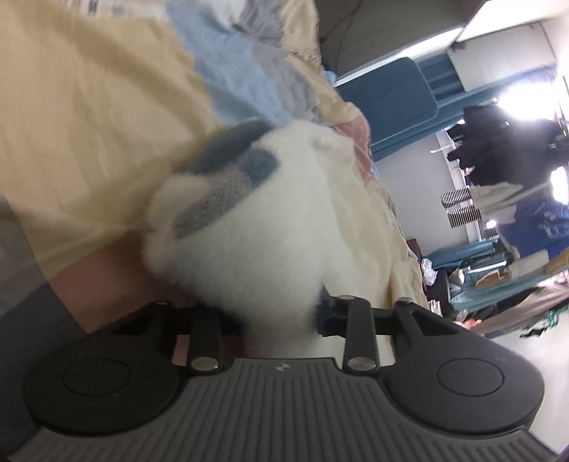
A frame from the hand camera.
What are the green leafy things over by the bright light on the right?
They look like plants.

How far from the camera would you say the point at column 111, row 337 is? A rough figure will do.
Approximately 6 centimeters.

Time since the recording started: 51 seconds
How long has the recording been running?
It has been running for 51 seconds.

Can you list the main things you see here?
Black gripper, pale bunched fabric, multicoloured cloth, plants, hanging clothes

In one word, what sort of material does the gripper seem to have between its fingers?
Fabric

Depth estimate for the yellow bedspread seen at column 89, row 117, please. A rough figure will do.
It's 13 centimeters away.

